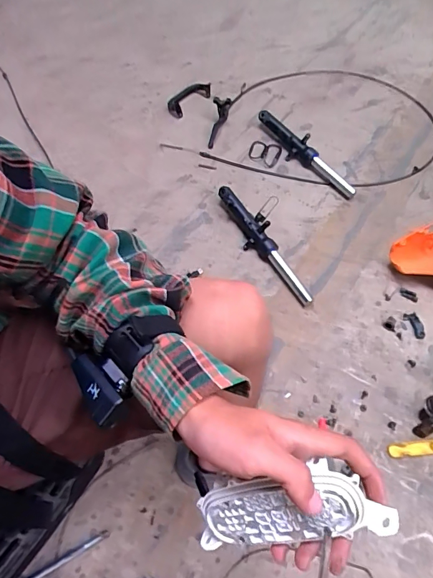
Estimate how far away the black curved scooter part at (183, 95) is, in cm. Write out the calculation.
Opposite edges: (169, 112), (210, 83)
Physical size: about 14.4 cm
Apparent size = sqrt((210 - 169)^2 + (112 - 83)^2) = 50 px
Focal length: about 410 px
Depth = focal length * physical size / apparent size = 410 * 14.4 / 50 = 118.1 cm
